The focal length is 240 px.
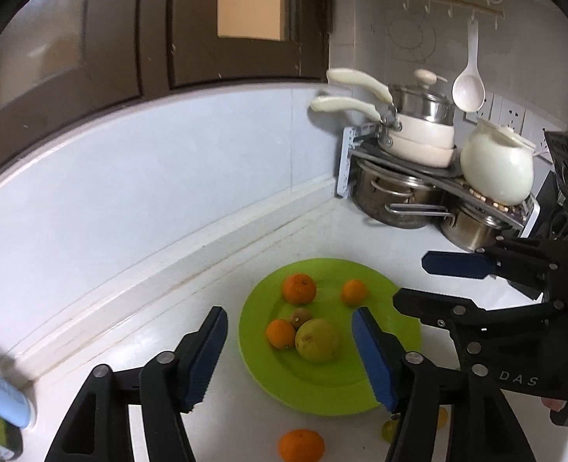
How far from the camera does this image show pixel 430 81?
334 mm

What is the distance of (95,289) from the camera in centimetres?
24.1

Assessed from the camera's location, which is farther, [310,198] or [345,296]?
[310,198]

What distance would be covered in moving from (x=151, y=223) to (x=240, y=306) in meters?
0.16

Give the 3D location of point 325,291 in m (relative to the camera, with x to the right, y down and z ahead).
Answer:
(0.057, 0.082, 0.318)

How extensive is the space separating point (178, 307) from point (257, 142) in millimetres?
267

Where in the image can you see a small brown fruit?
(301, 318)

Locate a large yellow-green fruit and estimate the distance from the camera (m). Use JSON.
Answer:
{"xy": [317, 340], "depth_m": 0.216}

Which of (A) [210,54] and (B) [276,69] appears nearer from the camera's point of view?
(A) [210,54]

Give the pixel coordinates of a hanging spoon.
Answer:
(468, 85)

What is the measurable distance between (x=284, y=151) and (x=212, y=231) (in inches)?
7.08

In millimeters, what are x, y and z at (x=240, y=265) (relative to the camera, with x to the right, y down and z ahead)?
(-69, 53, 370)

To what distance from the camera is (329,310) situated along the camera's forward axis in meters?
0.29

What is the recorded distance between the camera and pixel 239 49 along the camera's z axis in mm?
305

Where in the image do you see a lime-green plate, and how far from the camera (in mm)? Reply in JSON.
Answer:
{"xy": [332, 394], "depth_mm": 195}

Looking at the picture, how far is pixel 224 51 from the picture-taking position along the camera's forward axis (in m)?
0.29

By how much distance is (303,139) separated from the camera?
416 millimetres

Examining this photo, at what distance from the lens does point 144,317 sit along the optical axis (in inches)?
11.12

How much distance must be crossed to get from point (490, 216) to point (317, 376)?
414 millimetres

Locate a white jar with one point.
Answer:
[496, 168]

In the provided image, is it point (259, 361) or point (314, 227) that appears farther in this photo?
point (314, 227)

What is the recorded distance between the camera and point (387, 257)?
0.38 m
